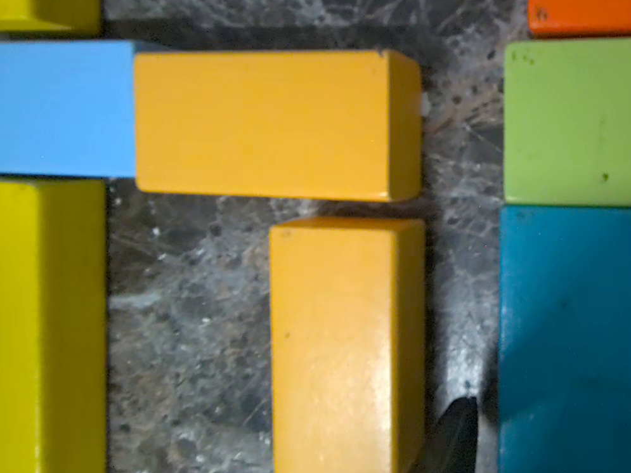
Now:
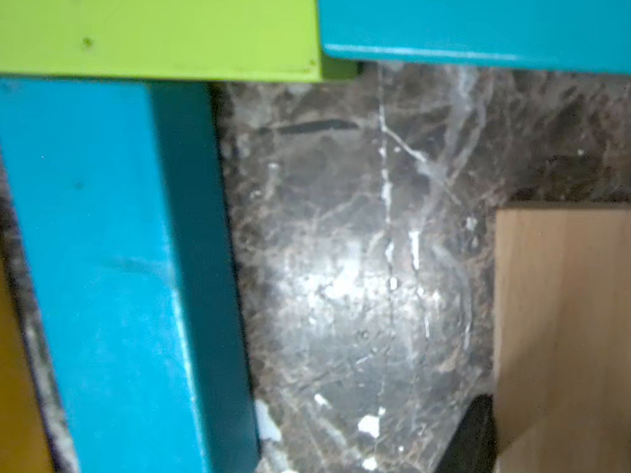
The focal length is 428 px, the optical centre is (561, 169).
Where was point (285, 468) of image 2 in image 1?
out of view
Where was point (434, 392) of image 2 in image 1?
out of view
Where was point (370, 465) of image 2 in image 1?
out of view
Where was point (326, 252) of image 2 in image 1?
out of view
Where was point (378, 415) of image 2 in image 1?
out of view
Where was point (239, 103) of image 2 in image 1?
out of view
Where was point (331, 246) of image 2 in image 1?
out of view
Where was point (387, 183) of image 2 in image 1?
out of view
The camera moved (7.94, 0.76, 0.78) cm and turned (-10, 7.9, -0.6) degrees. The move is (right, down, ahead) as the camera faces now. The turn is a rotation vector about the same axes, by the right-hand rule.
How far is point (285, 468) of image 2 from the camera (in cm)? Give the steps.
In image 1: out of view, so can't triangulate
Depth ≈ 11.0 cm
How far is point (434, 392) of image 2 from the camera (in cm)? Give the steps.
In image 1: out of view, so can't triangulate
Depth ≈ 10.6 cm
